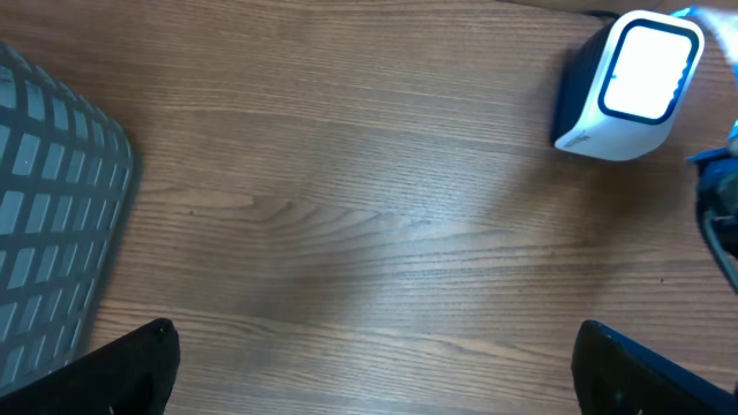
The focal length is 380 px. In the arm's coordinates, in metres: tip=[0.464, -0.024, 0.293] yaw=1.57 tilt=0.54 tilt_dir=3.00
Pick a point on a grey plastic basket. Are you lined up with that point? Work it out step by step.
Grey plastic basket: at (70, 176)
Spot straight below the gripper: (346, 263)
Gap right in the image ≈ -0.206 m
Gap up in the image ≈ 0.069 m
Image right, in the arm's axes = (cos(yaw), sin(yaw)) = (cos(1.57), sin(1.57)) = (0.001, 1.000)
Image up, in the arm's axes = (-sin(yaw), cos(yaw)) = (-1.000, 0.001)
Move = gap right × image right + gap up × image up = -0.206 × (0.001, 1.000) + 0.069 × (-1.000, 0.001) = (-0.069, -0.206) m
Goal = tip + move = (0.464, -0.024) + (-0.069, -0.206) = (0.395, -0.230) m
Length of the move = √((-0.069)² + (-0.206)²) = 0.217 m
Lined up (within 0.02 m)? 0.217 ≥ 0.02, so no
